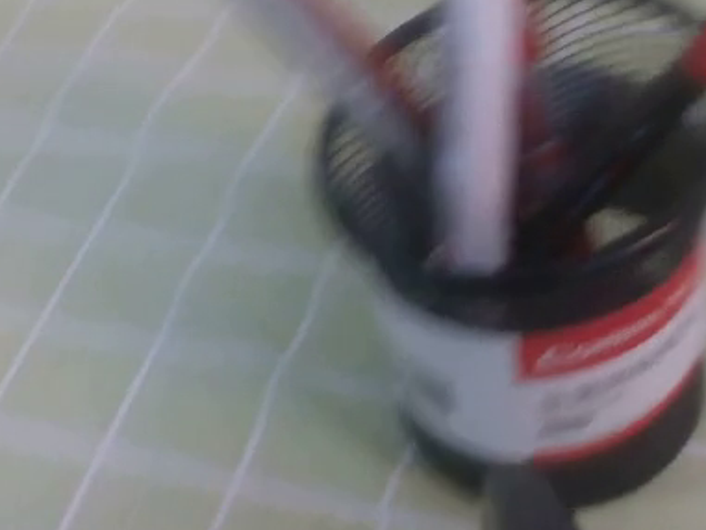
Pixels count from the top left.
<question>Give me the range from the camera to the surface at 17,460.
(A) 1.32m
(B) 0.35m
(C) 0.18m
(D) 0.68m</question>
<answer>B</answer>
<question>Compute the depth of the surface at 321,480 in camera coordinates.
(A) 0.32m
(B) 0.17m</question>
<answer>A</answer>
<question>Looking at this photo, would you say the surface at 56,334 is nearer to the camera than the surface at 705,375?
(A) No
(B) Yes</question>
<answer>A</answer>
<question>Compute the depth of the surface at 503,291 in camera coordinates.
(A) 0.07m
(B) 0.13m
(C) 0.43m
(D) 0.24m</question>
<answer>D</answer>
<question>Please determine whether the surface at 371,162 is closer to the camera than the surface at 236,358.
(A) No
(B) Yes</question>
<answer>B</answer>
